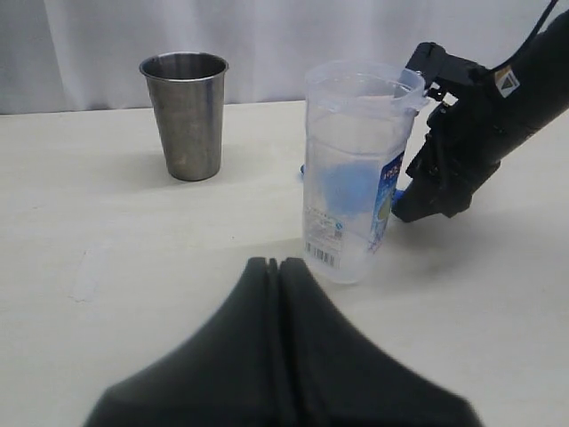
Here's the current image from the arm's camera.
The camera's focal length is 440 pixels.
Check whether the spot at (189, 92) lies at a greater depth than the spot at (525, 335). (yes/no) yes
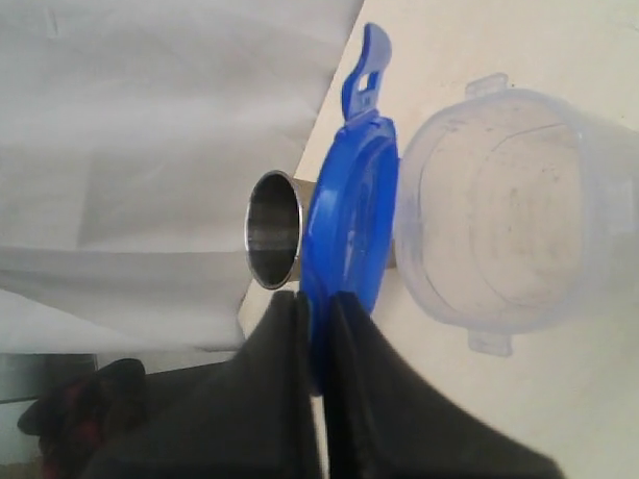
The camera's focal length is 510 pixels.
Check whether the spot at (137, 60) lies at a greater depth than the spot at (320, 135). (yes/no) no
